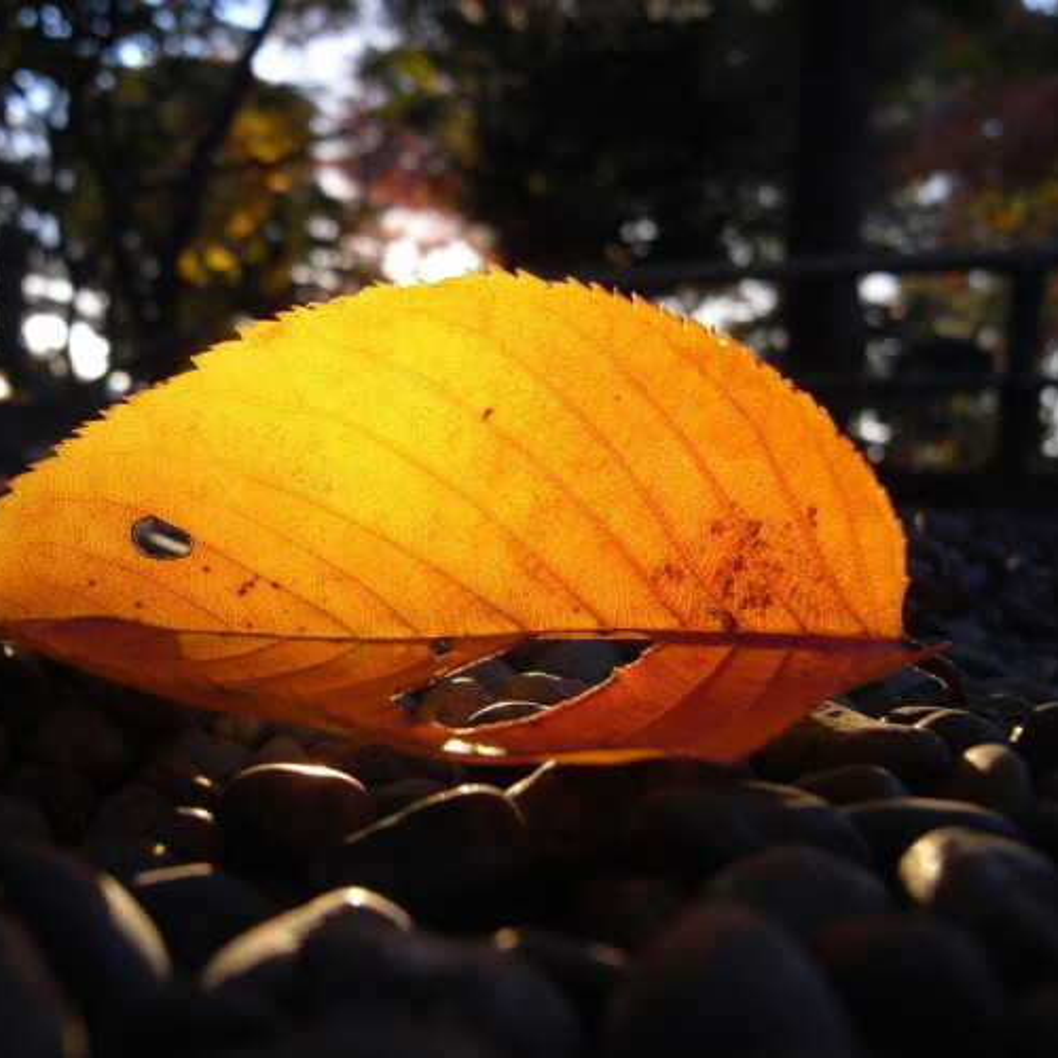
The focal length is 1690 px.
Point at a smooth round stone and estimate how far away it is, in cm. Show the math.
Pixel: (735, 826)
Opposite edges: (635, 828), (849, 824)
Size in the image = √((849 - 635)² + (828 - 824)²) = 214 px
True size ≈ 1.6 cm
Depth = focal length × true size / size in the image = 1690 × 1.6 / 214 = 12.6 cm
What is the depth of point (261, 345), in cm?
14.1
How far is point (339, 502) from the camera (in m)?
0.143
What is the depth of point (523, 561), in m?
0.145
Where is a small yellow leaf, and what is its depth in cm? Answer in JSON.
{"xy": [453, 527], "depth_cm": 14.4}
